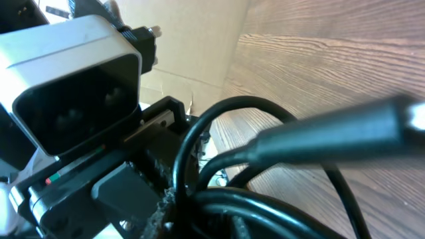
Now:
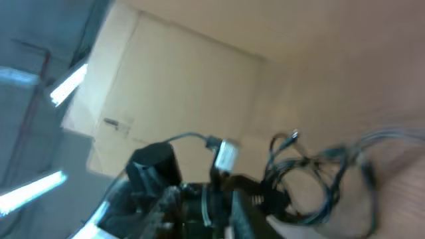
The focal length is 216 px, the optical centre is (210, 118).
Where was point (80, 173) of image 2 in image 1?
hidden
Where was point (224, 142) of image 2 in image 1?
moved
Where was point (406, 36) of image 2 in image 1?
out of view
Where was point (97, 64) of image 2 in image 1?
out of view
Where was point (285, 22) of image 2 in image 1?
out of view
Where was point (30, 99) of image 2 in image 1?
out of view
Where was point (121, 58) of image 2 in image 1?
out of view
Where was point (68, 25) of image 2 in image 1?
out of view
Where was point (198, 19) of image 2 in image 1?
out of view
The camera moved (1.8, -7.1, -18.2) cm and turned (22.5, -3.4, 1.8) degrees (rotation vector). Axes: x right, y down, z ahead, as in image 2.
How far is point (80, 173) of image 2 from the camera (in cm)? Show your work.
Match in image 1: hidden, so can't triangulate
Depth by eye ≈ 323.2 cm
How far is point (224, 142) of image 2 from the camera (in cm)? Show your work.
Match in image 1: it moved, so can't triangulate
Depth by eye ≈ 30.6 cm
